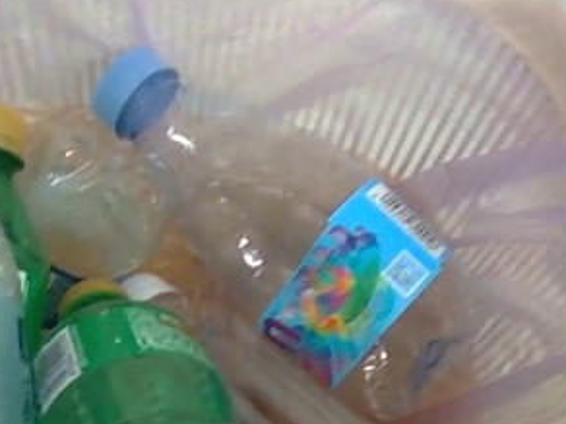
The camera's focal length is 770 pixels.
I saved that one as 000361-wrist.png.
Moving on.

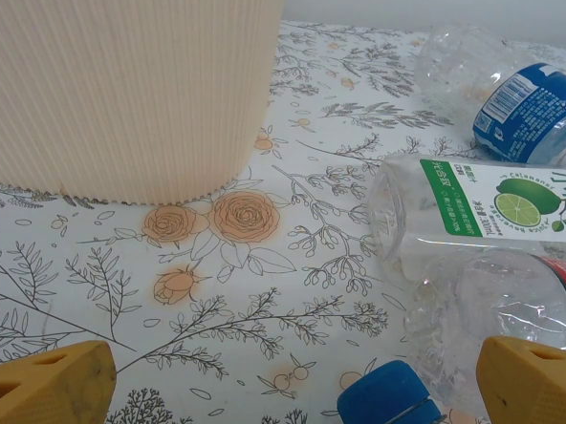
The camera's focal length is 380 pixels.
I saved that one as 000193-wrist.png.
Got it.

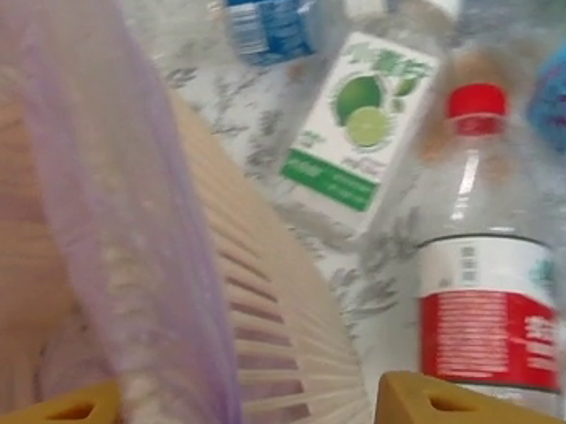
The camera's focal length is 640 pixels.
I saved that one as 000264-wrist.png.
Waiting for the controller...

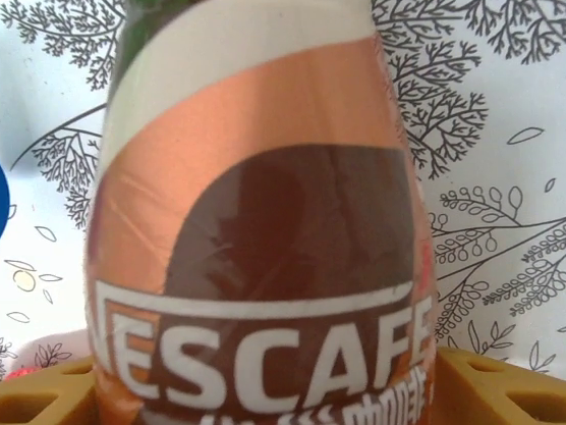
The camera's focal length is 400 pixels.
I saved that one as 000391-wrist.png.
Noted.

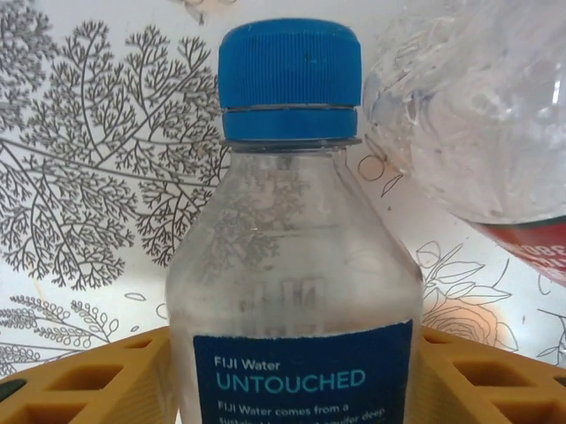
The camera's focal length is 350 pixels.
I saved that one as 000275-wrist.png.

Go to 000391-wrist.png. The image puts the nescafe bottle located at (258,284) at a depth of 0.06 m.
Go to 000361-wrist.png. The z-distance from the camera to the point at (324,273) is 0.26 m.
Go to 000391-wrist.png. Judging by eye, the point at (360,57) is 0.07 m from the camera.
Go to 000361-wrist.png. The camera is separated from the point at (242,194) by 0.28 m.
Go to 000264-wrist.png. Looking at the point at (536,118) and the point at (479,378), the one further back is the point at (536,118).
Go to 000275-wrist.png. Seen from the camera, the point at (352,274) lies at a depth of 0.07 m.
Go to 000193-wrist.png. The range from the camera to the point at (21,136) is 0.17 m.
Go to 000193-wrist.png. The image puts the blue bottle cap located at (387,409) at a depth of 0.12 m.
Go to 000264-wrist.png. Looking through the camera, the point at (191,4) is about 0.44 m away.
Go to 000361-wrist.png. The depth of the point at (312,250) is 0.26 m.
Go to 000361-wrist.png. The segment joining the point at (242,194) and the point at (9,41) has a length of 0.10 m.
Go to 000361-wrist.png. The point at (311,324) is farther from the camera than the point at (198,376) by 0.04 m.
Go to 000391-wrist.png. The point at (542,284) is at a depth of 0.09 m.
